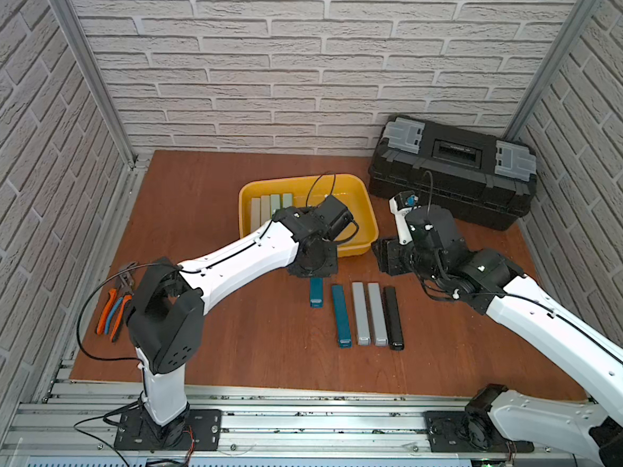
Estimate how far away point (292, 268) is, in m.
0.773
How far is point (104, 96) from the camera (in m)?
1.059
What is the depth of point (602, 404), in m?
0.438
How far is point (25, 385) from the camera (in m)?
0.796
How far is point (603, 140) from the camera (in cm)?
83.8
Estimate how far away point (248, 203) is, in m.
1.068
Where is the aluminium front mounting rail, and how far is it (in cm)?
(74, 424), 65.8 cm
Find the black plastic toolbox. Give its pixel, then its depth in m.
(475, 178), 0.964 m
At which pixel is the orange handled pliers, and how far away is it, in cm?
(113, 294), 91.9 cm
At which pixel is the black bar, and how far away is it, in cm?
(395, 339), 85.8 cm
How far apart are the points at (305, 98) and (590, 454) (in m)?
0.937
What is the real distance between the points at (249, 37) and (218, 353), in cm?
76.2
